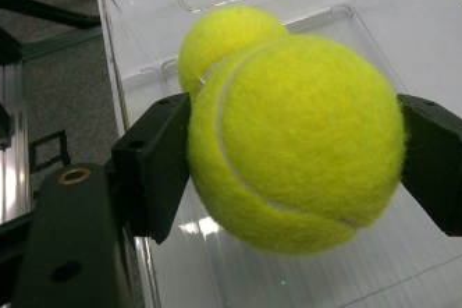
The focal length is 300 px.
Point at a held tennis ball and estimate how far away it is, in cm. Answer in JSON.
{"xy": [294, 141], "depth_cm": 8.2}
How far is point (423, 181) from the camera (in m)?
0.09
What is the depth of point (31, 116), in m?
1.01
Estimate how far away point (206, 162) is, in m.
0.09
